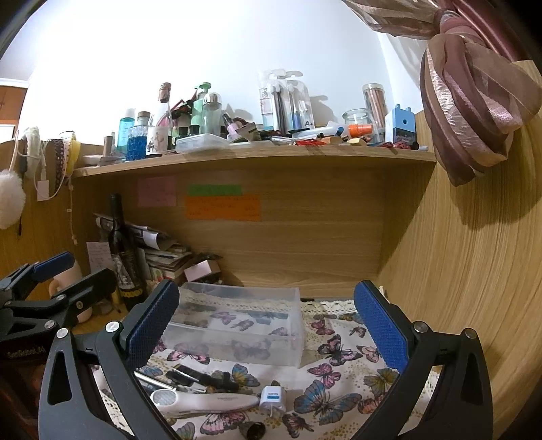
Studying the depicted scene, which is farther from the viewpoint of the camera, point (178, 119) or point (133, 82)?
point (133, 82)

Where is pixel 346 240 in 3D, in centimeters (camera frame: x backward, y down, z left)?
(-49.7, 3.8, -20.1)

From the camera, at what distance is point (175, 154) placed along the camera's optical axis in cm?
29.7

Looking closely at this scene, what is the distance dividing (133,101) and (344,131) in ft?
2.259

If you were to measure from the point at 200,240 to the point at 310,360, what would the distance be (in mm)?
410

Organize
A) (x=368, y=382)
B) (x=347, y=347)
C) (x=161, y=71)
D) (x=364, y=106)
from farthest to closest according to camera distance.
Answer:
(x=161, y=71) > (x=364, y=106) > (x=347, y=347) > (x=368, y=382)

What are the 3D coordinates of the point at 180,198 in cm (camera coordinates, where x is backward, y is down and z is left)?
(-54.1, -7.3, 23.4)

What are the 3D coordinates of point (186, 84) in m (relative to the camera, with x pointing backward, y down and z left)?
(-0.492, -0.424, 0.240)

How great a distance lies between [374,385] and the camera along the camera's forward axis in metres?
0.218

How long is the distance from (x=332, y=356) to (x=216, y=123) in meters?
0.506

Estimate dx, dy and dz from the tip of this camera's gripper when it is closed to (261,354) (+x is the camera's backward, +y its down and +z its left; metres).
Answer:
(-0.161, 0.170, 0.009)

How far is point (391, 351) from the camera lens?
0.209ft

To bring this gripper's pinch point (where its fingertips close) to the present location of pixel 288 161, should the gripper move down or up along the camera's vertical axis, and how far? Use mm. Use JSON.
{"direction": "up", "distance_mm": 142}

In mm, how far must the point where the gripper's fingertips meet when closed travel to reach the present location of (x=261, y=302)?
361

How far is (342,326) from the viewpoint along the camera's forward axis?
1.248ft

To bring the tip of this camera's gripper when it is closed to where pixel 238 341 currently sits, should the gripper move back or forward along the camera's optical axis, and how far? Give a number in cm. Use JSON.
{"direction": "forward", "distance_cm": 15.8}

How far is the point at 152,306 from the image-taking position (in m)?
0.082

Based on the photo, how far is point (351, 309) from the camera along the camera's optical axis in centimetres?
43.2

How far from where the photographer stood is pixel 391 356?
2.44 inches

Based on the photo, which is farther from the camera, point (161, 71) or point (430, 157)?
point (161, 71)

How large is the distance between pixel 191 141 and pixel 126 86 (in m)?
0.619

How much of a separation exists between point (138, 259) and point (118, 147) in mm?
292

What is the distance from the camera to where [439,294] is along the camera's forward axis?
222mm

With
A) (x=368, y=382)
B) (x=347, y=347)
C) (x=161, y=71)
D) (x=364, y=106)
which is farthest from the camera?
(x=161, y=71)

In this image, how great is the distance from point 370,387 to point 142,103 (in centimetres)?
91.6

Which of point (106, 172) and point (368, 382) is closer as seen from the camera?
point (368, 382)

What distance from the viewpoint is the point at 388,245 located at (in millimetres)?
440
